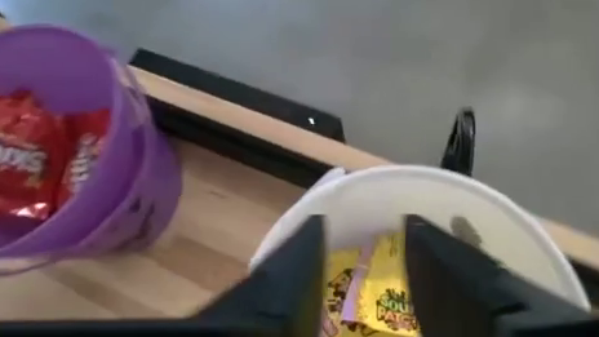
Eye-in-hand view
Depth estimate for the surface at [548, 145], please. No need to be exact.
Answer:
That's 45 in.
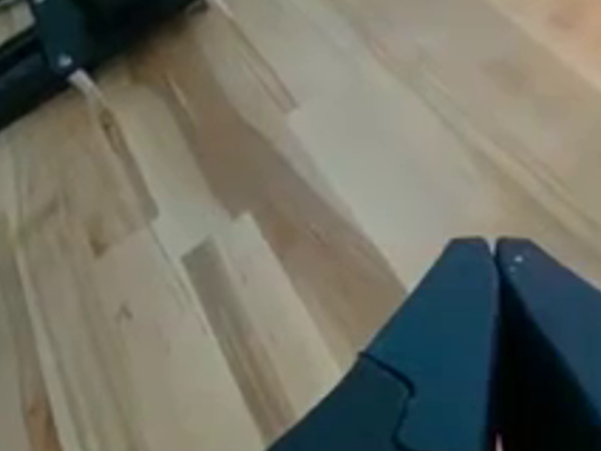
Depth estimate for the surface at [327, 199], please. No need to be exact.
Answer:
That's 19 in.
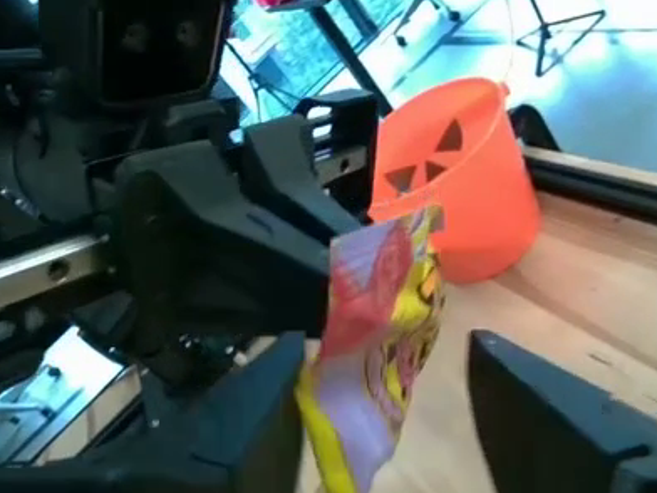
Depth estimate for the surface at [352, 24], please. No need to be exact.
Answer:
That's 138 in.
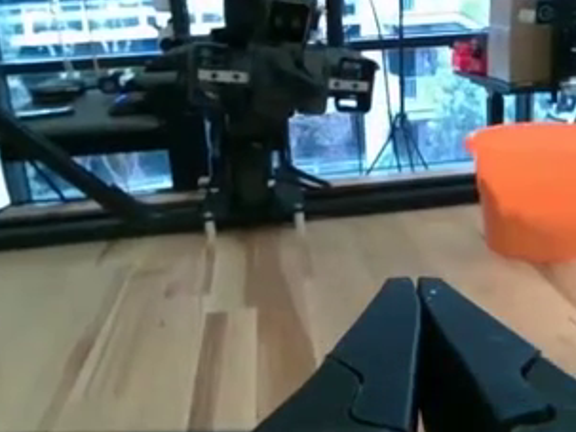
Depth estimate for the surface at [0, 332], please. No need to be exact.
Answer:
That's 22 in.
